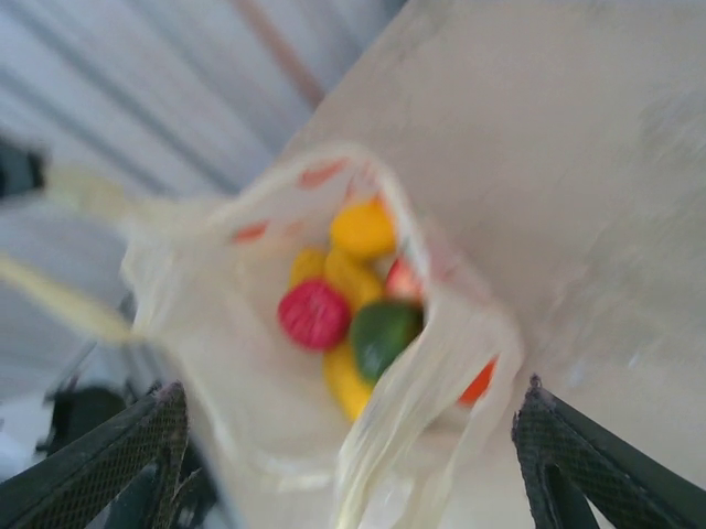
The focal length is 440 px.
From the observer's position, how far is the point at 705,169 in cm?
36.2

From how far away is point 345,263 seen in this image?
0.440 m

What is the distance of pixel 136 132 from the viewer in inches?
25.14

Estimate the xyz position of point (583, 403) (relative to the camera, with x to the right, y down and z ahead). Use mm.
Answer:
(176, 108, 327)

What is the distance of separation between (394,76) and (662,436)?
55.0 centimetres

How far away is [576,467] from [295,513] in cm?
39.9

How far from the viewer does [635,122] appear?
1.356ft

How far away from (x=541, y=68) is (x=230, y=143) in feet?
1.583

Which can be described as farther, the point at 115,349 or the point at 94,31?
the point at 115,349

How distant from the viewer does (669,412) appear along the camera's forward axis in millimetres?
299

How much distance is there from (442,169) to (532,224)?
13.5 centimetres

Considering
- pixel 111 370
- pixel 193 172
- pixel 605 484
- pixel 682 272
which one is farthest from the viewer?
pixel 193 172

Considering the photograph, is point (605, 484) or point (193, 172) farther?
point (193, 172)

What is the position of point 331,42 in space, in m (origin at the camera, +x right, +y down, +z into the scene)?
(-0.033, -0.385, 0.758)

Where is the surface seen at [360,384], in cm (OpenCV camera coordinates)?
(0.8, 10.3, 36.7)

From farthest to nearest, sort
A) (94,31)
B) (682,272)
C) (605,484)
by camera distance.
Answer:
(94,31) → (682,272) → (605,484)

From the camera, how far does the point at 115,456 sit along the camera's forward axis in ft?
0.218

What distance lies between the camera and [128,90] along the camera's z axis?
2.000ft

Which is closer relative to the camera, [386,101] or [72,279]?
[386,101]

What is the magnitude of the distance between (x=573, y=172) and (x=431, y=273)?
0.261m

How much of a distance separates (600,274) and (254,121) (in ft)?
1.922

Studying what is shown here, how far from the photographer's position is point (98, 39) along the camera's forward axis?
564 mm

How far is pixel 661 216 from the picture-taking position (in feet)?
1.186
